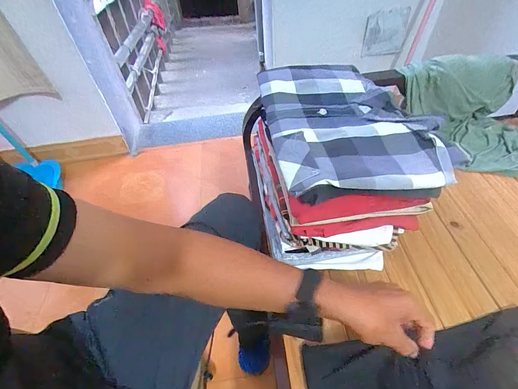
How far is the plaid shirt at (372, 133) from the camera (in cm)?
47.0
